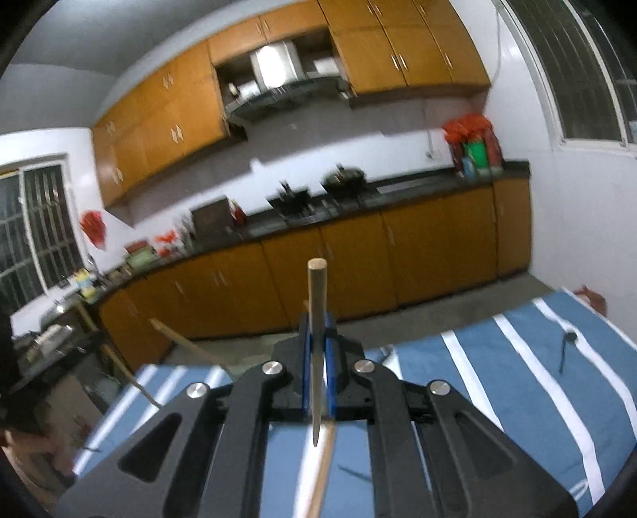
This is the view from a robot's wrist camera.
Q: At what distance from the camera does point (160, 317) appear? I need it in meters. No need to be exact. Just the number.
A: 1.81
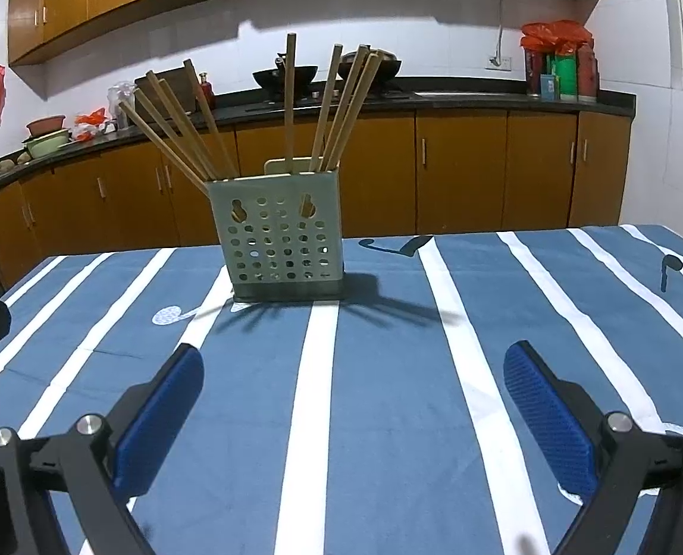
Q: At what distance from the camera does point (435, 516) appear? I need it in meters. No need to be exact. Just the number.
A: 0.19
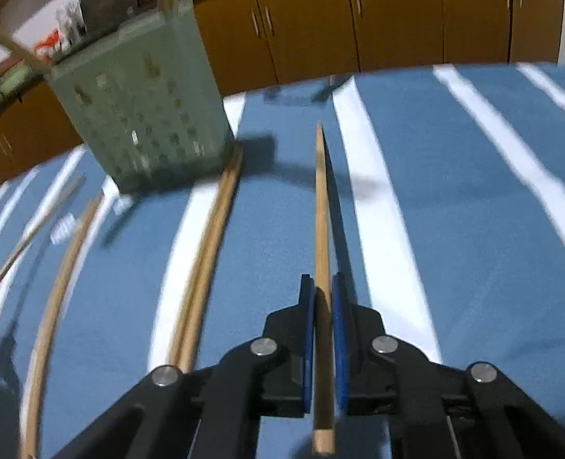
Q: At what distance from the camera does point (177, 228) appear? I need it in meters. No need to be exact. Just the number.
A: 0.25
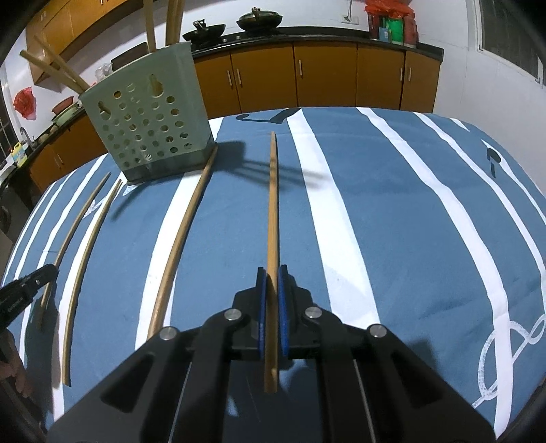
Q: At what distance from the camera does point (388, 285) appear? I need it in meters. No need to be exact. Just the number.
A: 0.12
